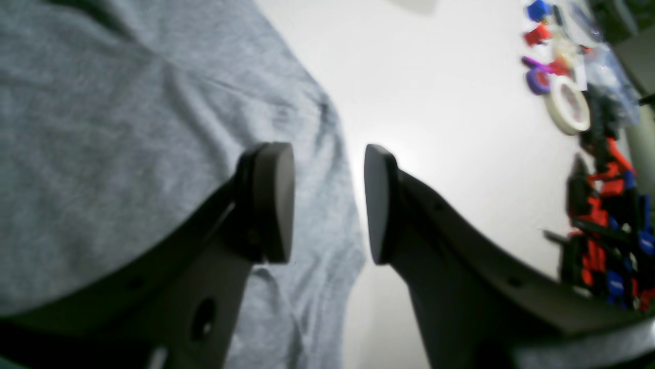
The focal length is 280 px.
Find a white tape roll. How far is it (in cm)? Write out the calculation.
Location: (567, 105)
Edges: (553, 81), (581, 131)
Size in pixels = √((581 - 553)² + (131 - 81)²) = 57 px
Physical size ≈ 11.2 cm
Depth = focal length × physical size / size in pixels = 280 × 11.2 / 57 = 55.0 cm
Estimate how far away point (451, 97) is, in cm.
42.0
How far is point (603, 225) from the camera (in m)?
0.439
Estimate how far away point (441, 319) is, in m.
0.071
